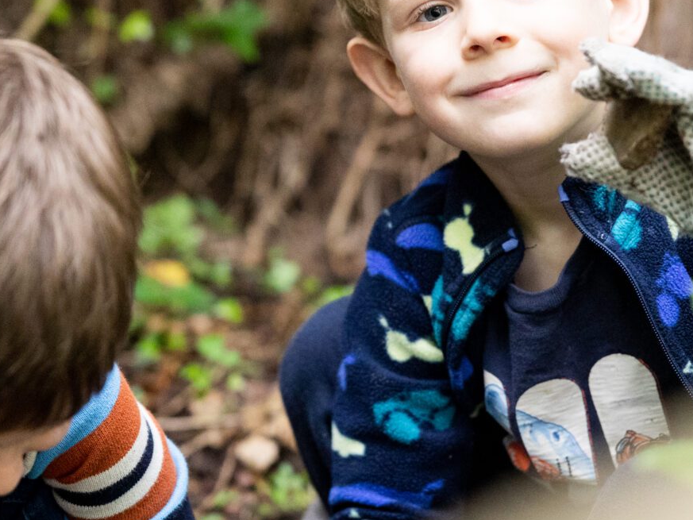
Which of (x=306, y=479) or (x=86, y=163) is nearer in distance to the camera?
(x=86, y=163)

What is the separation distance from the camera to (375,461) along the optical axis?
1630 mm

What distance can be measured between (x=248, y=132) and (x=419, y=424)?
1.54 m

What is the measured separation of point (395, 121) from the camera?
288 centimetres

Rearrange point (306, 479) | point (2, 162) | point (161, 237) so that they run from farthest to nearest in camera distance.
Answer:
point (161, 237) > point (306, 479) > point (2, 162)

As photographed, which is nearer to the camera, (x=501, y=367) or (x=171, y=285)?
(x=501, y=367)

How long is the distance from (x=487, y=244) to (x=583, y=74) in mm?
448

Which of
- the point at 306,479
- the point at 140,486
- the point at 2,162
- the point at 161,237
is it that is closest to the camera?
the point at 2,162

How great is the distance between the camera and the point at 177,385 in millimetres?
2500

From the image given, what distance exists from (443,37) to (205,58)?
1588 millimetres

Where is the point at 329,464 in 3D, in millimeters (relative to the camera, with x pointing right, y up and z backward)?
(-24, -285, -1823)

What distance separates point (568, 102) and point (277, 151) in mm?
1622

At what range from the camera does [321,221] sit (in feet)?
9.84

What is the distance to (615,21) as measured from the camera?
1.56 m

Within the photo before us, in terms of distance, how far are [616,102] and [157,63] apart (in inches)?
78.4

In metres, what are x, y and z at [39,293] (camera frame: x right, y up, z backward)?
(-0.25, -0.03, -1.05)

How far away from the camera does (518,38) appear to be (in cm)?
142

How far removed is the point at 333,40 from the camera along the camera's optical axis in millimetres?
2899

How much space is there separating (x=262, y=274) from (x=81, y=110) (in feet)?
5.87

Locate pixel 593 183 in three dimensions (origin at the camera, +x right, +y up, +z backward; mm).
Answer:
(280, 87, -1468)

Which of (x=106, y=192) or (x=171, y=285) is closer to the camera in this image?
(x=106, y=192)

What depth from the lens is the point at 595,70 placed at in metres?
1.12

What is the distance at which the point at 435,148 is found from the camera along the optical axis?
2.87 m
